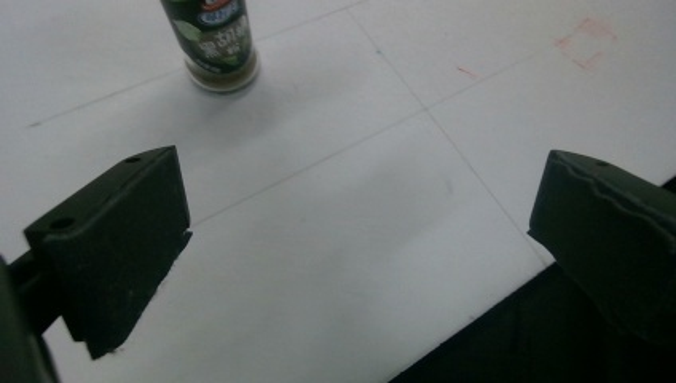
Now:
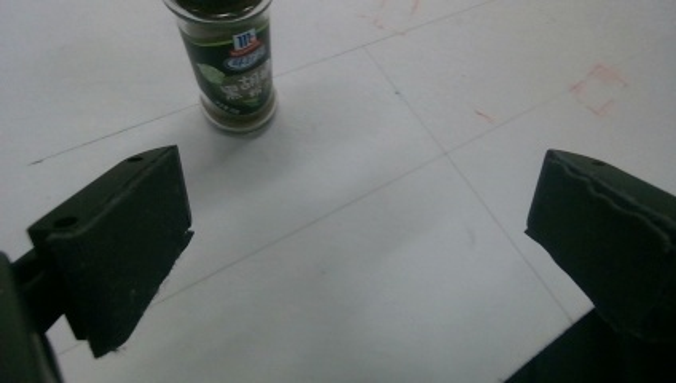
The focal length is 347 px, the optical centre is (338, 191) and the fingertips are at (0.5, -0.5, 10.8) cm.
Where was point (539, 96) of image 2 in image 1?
[524, 51]
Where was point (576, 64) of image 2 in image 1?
[563, 18]
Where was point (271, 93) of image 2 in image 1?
[252, 52]
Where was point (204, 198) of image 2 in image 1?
[191, 155]
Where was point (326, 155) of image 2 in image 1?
[307, 113]
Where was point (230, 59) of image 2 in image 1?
[203, 14]
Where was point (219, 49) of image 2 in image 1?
[191, 4]
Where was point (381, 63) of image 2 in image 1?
[363, 23]
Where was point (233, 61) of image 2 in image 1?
[206, 16]
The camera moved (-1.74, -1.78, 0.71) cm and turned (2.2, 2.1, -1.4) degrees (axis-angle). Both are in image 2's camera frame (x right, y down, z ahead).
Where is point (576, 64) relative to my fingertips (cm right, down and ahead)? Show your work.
Match in image 1: (563, 18)
Lens distortion: small
Corrected for the turn = (563, 18) rotated by (-2.2, -2.1, 1.4) degrees = (545, 43)
Parallax in x = 545 - 576 = -31 px
Pixels from centre = 545 - 338 = 207 px
Depth = (focal length * move right - pixels from centre * move ahead) / parallax = (347 * (-1.74) - 207 * 0.71) / (-31) = (-603.78 - 146.97) / (-31) = -750.75 / (-31) = 24.2 cm
Right of the camera ≈ 16.8 cm
Down from the camera ≈ -9.0 cm
From the fingertips = (right, down, depth) - fingertips = (16.8, -9.0, 24.2) - (0.5, -0.5, 10.8) = (16.3, -8.5, 13.4) cm
If I closed now, would that point be between the fingertips? no
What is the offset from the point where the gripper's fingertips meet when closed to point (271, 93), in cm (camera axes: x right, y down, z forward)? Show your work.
Match in image 1: (252, 52)
Lens distortion: small
Corrected for the turn = (252, 52) rotated by (-2.2, -2.1, 1.4) degrees = (243, 64)
Parallax in y = 64 - 93 = -29 px
Pixels from centre = 64 - 191 = -127 px
Depth = (focal length * move down - pixels from centre * move ahead) / parallax = (347 * (-1.78) - (-127) * 0.71) / (-29) = (-617.66 - (-90.17)) / (-29) = -527.49 / (-29) = 18.2 cm
Right of the camera = (x - centre x) * depth / focal length = (271 - 338) * 18.2 / 347 = -3.5 cm
Down from the camera = (y - centre y) * depth / focal length = (93 - 191) * 18.2 / 347 = -5.1 cm
From the fingertips = (right, down, depth) - fingertips = (-3.5, -5.1, 18.2) - (0.5, -0.5, 10.8) = (-4.0, -4.6, 7.4) cm
If I closed now, would that point be between the fingertips? no
